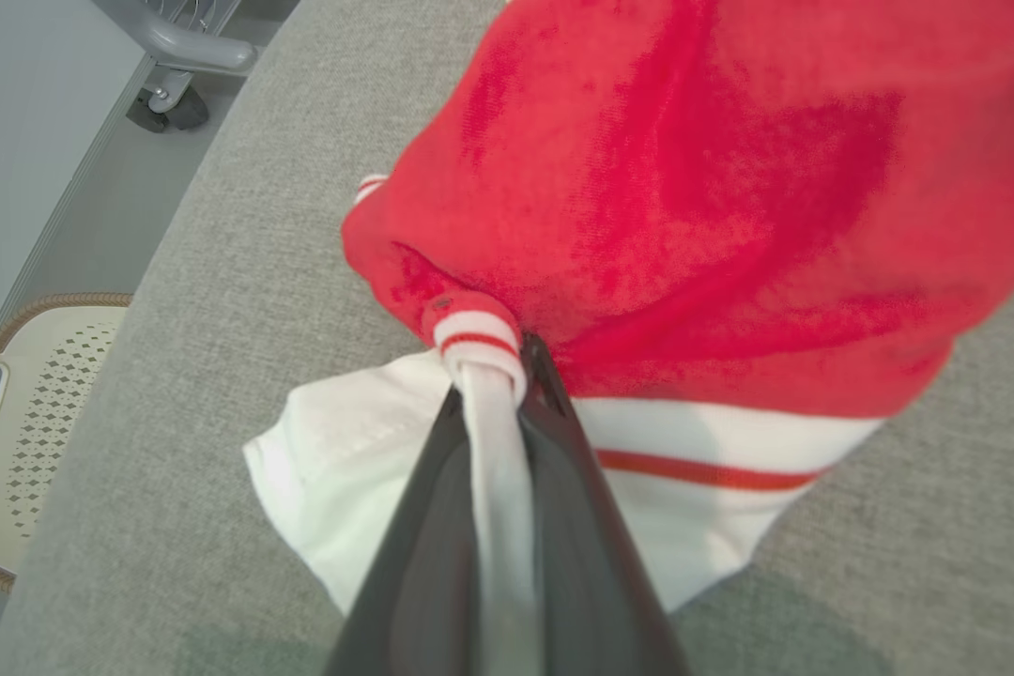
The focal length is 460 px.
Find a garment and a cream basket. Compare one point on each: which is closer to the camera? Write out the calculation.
Garment: at (691, 189), depth ≈ 8.9 cm
Cream basket: at (52, 376), depth ≈ 44.5 cm
Comparison: 8.9 < 44.5
Answer: garment
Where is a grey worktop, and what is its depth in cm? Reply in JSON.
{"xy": [175, 422], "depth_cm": 12.3}
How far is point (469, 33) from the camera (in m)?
0.14
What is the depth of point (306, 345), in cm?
11.8
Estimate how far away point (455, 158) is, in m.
0.09
